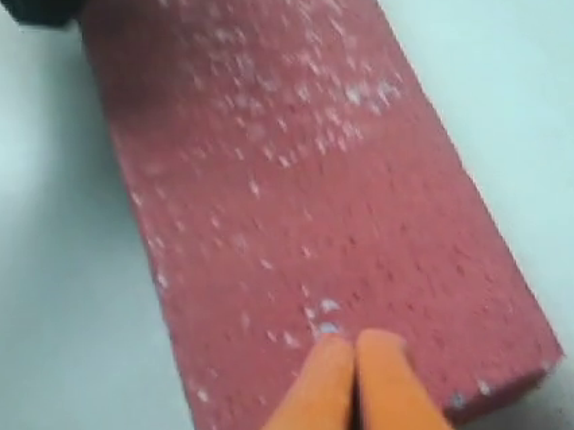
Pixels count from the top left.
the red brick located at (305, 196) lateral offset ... 0.017 m left
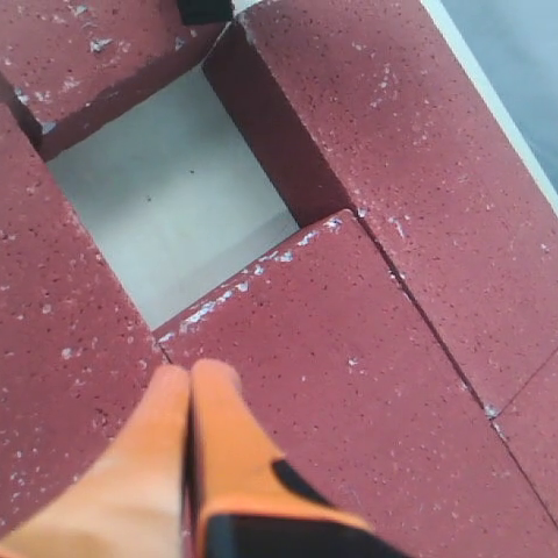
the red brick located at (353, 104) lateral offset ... 0.083 m right
